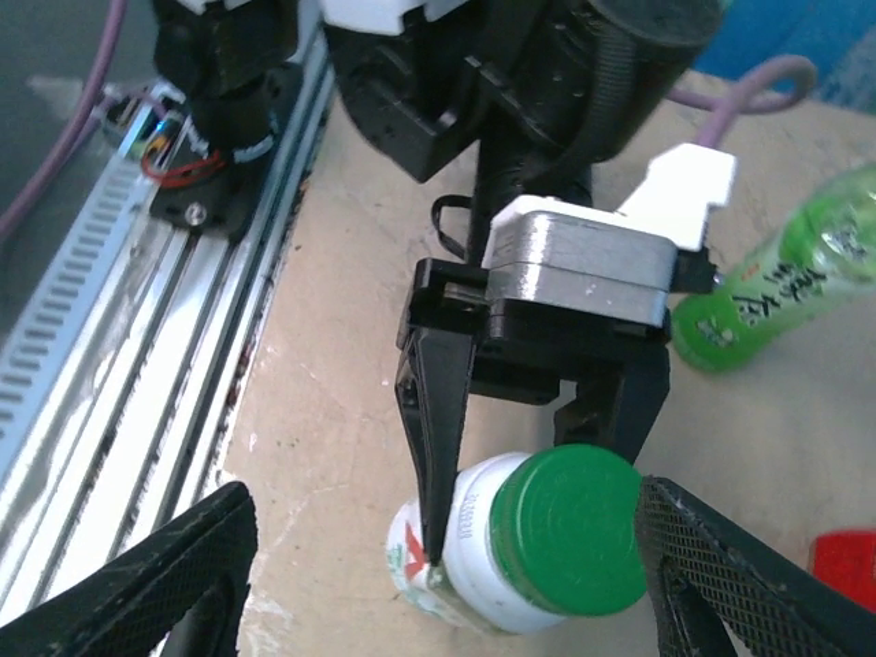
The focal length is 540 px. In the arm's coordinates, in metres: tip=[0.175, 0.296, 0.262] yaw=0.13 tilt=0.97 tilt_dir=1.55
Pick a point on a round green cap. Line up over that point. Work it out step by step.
Round green cap: at (564, 509)
Where the gripper would land: (359, 570)
Offset right in the picture ≈ 0.035 m
Offset up in the picture ≈ 0.005 m
Picture right, in the arm's axes = (cos(yaw), sin(yaw)) = (cos(0.13), sin(0.13)) = (0.992, 0.130)
Picture up, in the arm's axes = (-sin(yaw), cos(yaw)) = (-0.130, 0.992)
Move = offset right × picture right + offset up × picture up = 0.035 × (0.992, 0.130) + 0.005 × (-0.130, 0.992) = (0.034, 0.010) m
Target = tip + move = (0.175, 0.296) + (0.034, 0.010) = (0.209, 0.306) m
Distance to move = √(0.034² + 0.010²) = 0.035 m
Already lined up (within 0.02 m)? 0.035 ≥ 0.02, so no
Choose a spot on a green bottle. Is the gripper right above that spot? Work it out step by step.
Green bottle: at (816, 263)
Where the gripper would land: (359, 570)
Offset right in the picture ≈ 0.241 m
Offset up in the picture ≈ 0.155 m
Picture right, in the arm's axes = (cos(yaw), sin(yaw)) = (cos(0.13), sin(0.13)) = (0.992, 0.130)
Picture up, in the arm's axes = (-sin(yaw), cos(yaw)) = (-0.130, 0.992)
Move = offset right × picture right + offset up × picture up = 0.241 × (0.992, 0.130) + 0.155 × (-0.130, 0.992) = (0.219, 0.185) m
Target = tip + move = (0.175, 0.296) + (0.219, 0.185) = (0.394, 0.481) m
Distance to move = √(0.219² + 0.185²) = 0.287 m
Lined up (within 0.02 m)? 0.287 ≥ 0.02, so no
